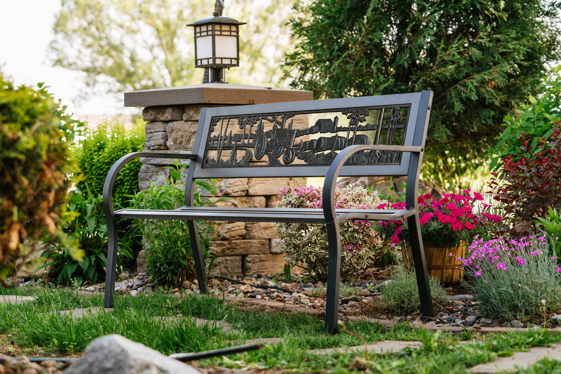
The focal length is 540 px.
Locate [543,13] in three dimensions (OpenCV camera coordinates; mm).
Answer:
(3622, -2393, 7507)

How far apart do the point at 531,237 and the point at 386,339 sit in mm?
1222

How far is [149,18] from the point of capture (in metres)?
16.9

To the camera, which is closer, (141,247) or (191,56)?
(141,247)

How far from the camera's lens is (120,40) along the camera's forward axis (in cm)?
1723

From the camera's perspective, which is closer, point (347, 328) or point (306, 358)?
point (306, 358)

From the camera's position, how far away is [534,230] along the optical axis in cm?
347

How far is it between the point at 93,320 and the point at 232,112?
1.69 metres

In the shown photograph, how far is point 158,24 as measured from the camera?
55.8 ft

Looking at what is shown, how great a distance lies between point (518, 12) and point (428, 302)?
588cm

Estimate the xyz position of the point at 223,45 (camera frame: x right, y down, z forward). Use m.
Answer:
(-0.50, -1.26, 4.85)

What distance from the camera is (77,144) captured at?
16.8 ft

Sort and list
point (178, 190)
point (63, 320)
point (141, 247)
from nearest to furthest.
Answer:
point (63, 320), point (178, 190), point (141, 247)

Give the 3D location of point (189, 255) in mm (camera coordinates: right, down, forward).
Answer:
(-641, 487, 3848)

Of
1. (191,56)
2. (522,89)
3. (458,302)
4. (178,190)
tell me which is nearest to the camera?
(458,302)

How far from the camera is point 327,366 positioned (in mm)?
1780

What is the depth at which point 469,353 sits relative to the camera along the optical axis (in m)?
1.77

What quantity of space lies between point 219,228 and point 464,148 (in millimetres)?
5046

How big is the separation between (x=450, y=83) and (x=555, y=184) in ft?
13.5

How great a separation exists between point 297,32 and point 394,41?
1.45 metres

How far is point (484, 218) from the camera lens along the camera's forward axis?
11.8 feet

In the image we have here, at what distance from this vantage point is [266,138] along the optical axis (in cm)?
342

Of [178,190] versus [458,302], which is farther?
[178,190]
